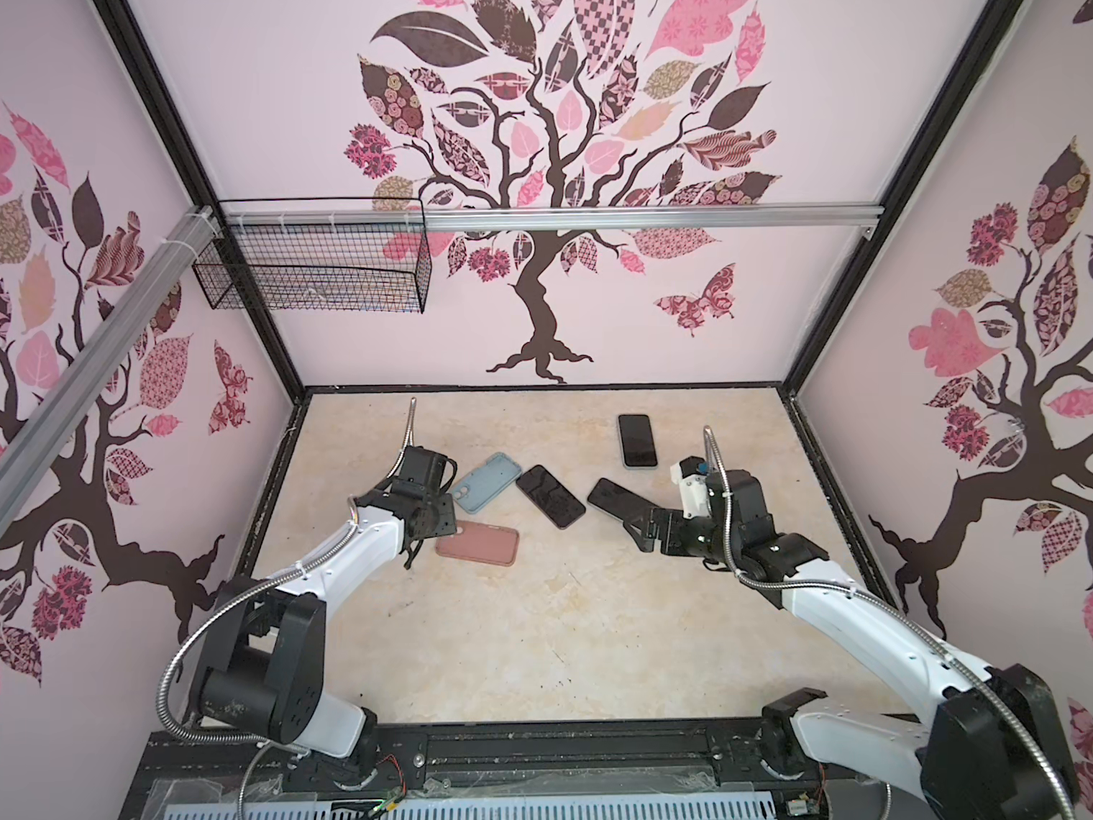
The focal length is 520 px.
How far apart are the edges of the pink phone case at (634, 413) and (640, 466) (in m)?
0.137
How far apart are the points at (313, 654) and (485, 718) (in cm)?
42.6
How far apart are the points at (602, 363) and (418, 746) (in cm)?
86.1
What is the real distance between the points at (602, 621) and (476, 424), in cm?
50.3
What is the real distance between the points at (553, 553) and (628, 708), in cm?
28.2
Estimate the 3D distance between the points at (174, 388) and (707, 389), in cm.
108.8
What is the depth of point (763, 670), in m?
0.835
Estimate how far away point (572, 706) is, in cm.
80.5
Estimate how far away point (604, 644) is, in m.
0.864
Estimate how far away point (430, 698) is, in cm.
81.1
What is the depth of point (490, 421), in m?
1.172
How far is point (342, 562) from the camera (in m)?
0.530
